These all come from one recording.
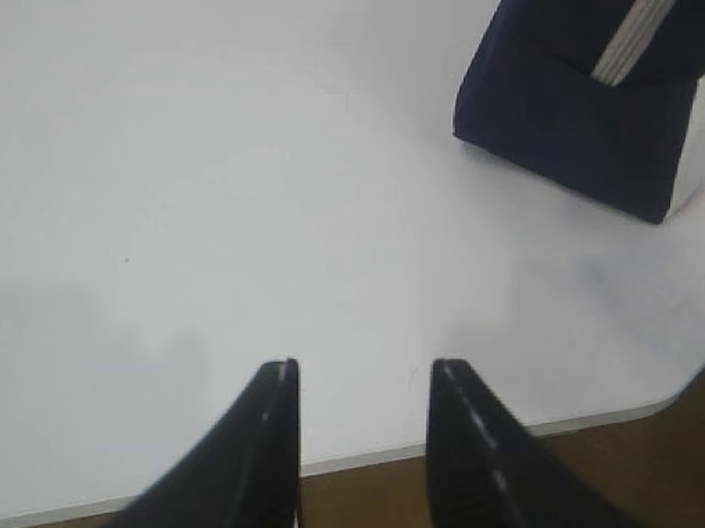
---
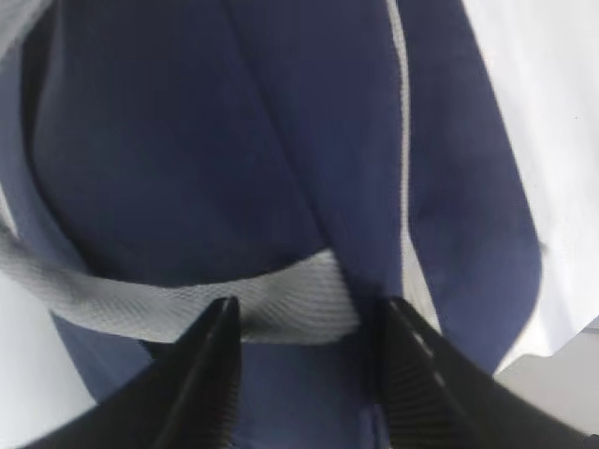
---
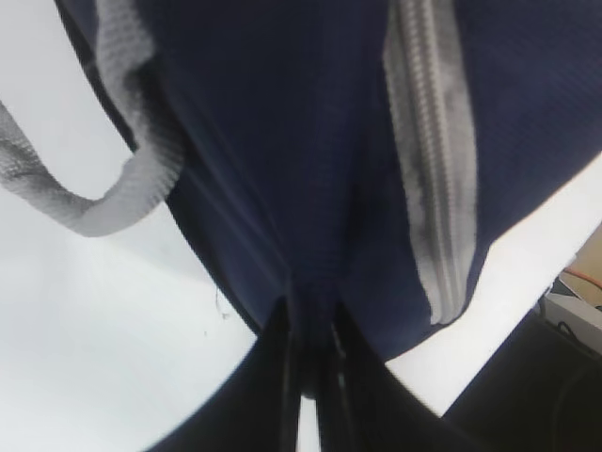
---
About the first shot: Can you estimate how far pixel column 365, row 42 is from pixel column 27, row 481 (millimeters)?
Looks like 346 mm.
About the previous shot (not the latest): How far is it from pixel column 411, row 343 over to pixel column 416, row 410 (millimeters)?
Close to 12 mm.
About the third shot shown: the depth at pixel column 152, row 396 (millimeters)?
295 mm or so.
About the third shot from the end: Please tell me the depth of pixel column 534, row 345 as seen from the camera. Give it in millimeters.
I'd estimate 357 mm.
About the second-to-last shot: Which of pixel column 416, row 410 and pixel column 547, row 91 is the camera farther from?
Pixel column 547, row 91.
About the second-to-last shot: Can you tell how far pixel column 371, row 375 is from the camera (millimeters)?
Somewhere near 120 mm.
